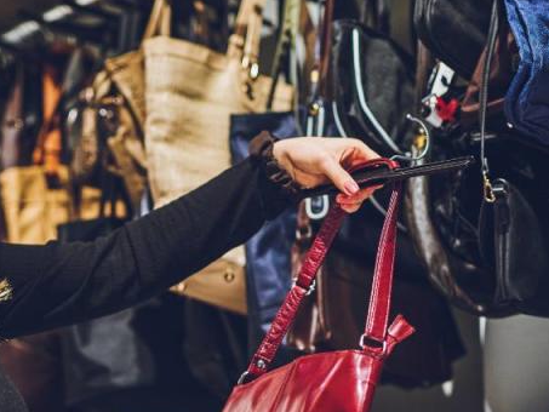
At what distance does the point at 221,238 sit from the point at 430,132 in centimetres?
32

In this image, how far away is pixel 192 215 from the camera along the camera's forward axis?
180cm

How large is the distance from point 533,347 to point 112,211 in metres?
0.85

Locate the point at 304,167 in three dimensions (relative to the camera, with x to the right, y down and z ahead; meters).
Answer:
(0.04, -0.05, 1.74)

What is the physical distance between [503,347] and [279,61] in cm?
64

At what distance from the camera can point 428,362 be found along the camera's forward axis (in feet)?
7.16

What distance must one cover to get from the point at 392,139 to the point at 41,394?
41.6 inches

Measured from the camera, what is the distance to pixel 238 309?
233cm

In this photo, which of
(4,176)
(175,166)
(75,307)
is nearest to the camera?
(75,307)

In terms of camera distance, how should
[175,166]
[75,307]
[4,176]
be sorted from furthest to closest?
1. [4,176]
2. [175,166]
3. [75,307]

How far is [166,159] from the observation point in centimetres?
238

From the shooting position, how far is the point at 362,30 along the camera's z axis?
6.99 ft

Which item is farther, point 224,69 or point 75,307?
point 224,69

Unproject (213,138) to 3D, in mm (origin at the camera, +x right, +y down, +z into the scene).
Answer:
(-102, -113, 2439)

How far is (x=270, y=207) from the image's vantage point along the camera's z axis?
5.88 feet

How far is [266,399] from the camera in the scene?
60.6 inches

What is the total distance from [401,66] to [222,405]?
33.3 inches

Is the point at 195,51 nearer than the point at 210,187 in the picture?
No

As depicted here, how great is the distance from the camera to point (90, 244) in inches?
71.3

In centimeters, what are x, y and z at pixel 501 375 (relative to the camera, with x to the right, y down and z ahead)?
(33, 25, 215)

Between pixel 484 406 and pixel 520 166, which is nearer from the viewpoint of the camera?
pixel 520 166

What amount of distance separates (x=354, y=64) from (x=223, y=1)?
2.26 ft

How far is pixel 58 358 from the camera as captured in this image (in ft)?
9.21
